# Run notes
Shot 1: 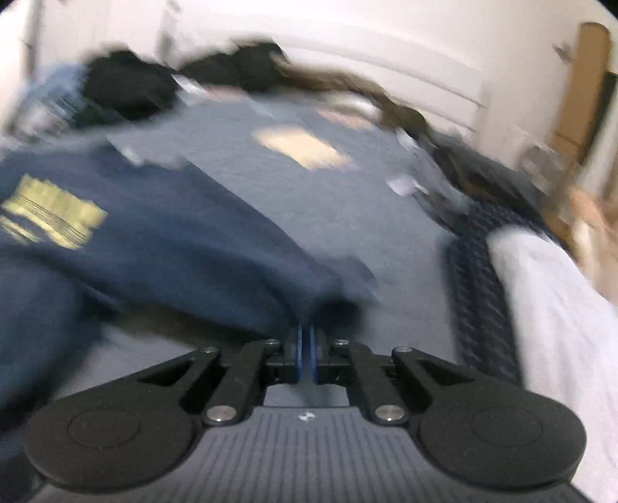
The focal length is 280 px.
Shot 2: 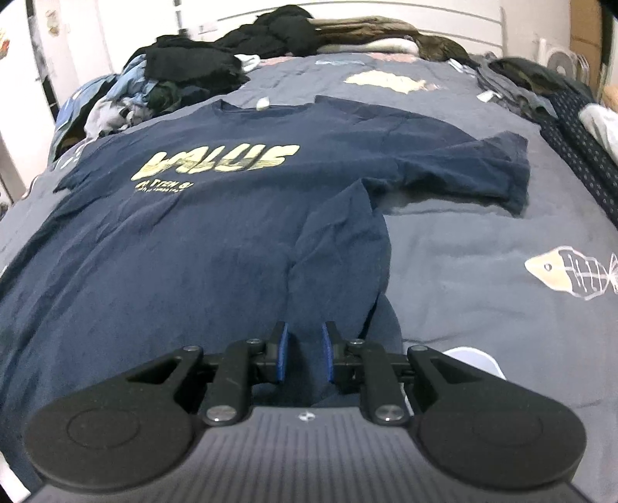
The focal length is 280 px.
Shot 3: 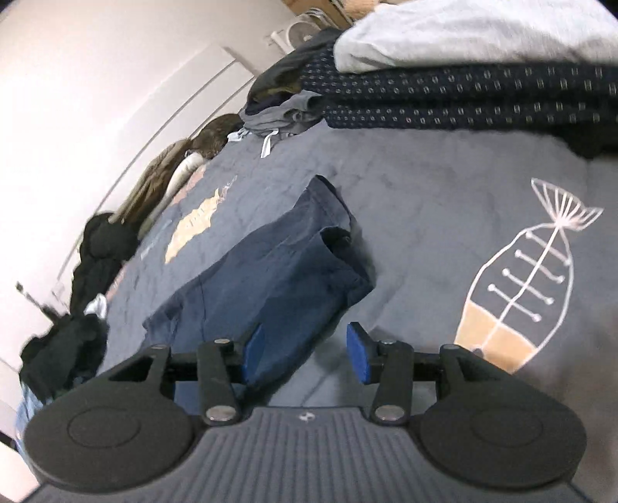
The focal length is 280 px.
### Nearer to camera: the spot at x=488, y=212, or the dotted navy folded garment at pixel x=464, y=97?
spot at x=488, y=212

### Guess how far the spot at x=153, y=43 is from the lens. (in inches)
45.1

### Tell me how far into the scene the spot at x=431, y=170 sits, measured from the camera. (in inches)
7.8

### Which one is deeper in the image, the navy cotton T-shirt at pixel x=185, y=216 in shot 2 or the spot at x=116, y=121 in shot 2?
spot at x=116, y=121 in shot 2

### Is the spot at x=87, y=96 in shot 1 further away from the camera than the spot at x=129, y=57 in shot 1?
No.

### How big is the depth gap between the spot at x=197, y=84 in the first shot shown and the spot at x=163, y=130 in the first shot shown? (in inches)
18.5

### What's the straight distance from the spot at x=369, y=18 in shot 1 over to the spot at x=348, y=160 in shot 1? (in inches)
47.3

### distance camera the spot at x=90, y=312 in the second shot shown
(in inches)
7.1

